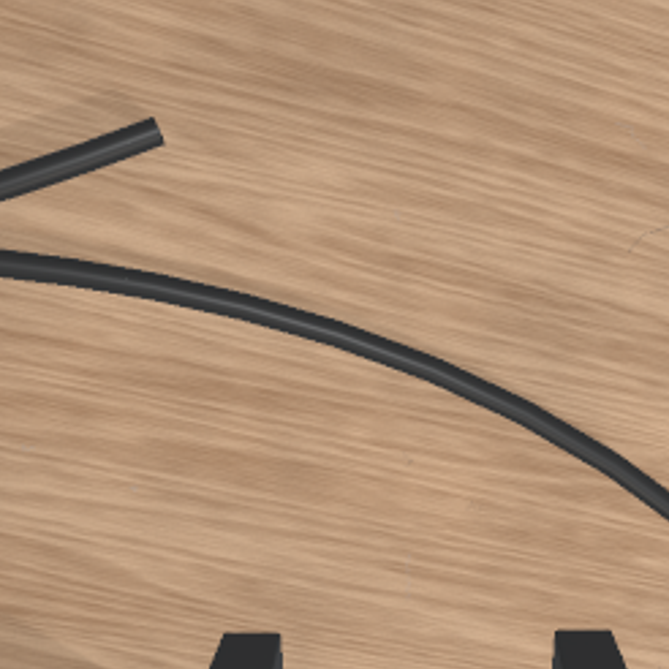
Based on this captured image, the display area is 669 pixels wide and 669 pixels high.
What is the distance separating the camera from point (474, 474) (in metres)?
0.247

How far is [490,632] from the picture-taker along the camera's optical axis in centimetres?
25.1

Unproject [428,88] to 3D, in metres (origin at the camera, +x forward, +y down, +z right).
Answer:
(0.240, -0.060, 0.024)

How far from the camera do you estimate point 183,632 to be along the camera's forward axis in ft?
0.811

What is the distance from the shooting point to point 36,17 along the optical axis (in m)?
0.235

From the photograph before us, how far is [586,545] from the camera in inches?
9.85

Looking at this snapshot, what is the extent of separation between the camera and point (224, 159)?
0.784 feet

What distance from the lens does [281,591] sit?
248mm

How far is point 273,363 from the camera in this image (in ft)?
0.798

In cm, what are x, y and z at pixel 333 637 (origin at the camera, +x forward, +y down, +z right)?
(24.9, 8.2, 0.0)

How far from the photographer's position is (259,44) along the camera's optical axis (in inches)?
9.35
